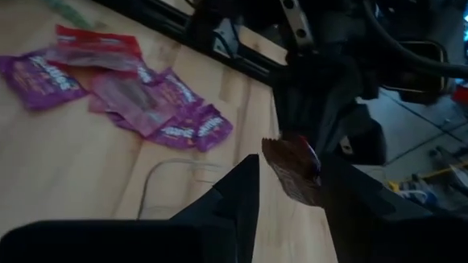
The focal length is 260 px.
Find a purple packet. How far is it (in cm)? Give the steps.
Location: (44, 87)
Edges: (19, 96), (54, 66)
Size in pixels = sqrt((54 - 19)^2 + (96 - 66)^2) = 46 px
Actual size ≈ 5.4 cm
Depth = focal length * actual size / size in pixels = 260 * 5.4 / 46 = 30.5 cm
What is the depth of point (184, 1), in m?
0.583
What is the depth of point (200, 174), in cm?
38.0
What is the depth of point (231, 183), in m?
0.077
